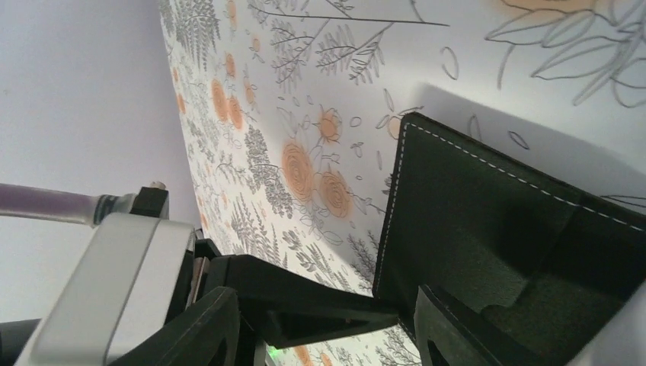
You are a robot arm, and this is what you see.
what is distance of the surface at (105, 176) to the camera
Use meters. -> 0.516 meters
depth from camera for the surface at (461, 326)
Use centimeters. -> 6.7 centimeters
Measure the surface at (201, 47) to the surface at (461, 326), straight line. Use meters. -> 0.329 meters
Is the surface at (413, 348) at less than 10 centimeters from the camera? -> no
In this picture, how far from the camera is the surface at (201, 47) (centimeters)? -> 31.3 centimeters
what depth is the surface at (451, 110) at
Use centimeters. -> 10.9 centimeters
